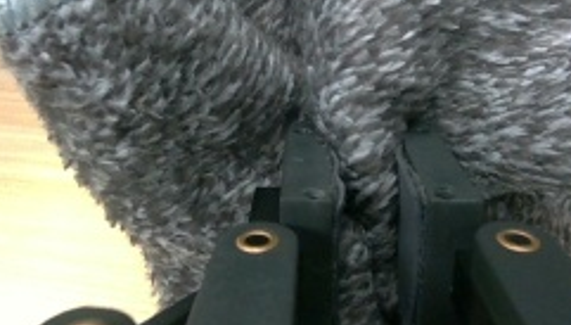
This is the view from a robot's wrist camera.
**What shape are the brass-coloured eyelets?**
round rings

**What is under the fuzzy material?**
a light wood-coloured surface

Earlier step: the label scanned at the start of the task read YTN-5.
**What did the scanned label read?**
The scanned label read YTN-5.

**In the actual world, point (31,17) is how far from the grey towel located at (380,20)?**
0.053 m

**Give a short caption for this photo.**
A black two-fingered gripper reaches into fluffy grey fabric on a light wooden surface.

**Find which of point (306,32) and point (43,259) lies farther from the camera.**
point (43,259)

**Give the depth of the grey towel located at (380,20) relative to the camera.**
0.083 m

